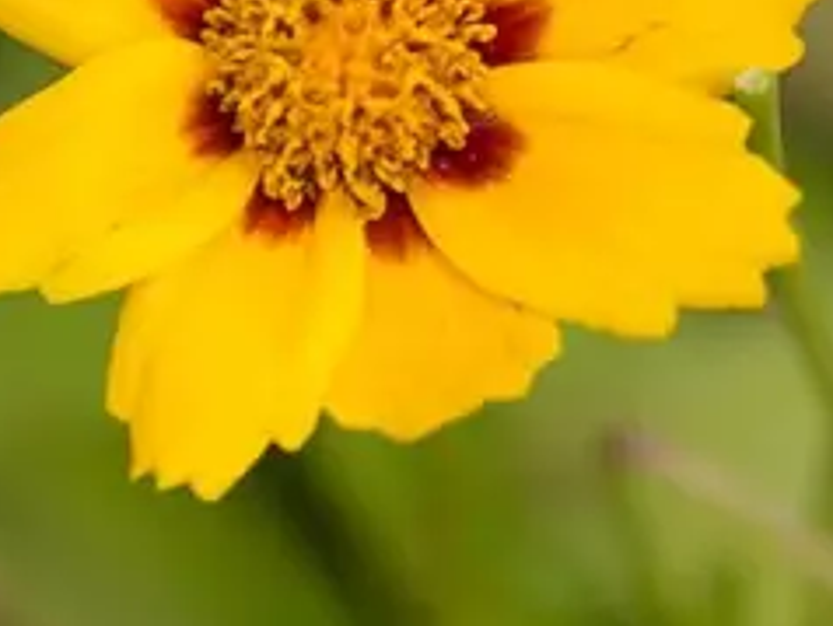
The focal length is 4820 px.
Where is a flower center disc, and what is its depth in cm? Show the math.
Position in the image: (348, 64)
Endpoints: (204, 47), (481, 82)
Size in the image = √((481 − 204)² + (82 − 47)²) = 279 px
True size ≈ 1.2 cm
Distance from the camera = focal length × true size / size in the image = 4820 × 1.2 / 279 = 20.7 cm
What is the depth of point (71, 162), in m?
0.199
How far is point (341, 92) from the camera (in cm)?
20.6
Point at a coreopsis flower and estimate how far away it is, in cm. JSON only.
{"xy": [362, 43], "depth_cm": 20.8}
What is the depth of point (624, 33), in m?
0.202
